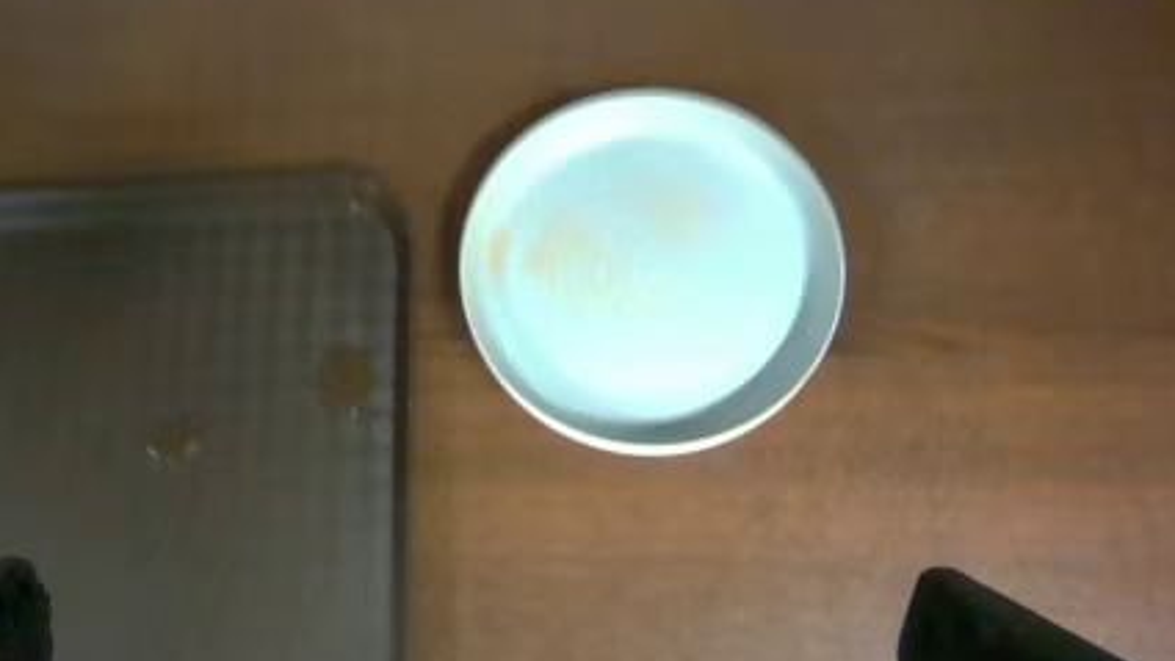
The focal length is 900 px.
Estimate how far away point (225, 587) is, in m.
0.446
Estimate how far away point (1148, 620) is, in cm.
39.7
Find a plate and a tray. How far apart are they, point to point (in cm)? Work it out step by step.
Plate: pixel (653, 269), depth ≈ 47.2 cm
Tray: pixel (34, 452), depth ≈ 48.1 cm
Gap across the image ≈ 34.6 cm
Depth gap = 48.1 - 47.2 = 0.9 cm
Distance = √(gap across the image² + depth gap²) = √(34.6² + 0.9²) = 34.6 cm
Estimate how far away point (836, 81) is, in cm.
50.2
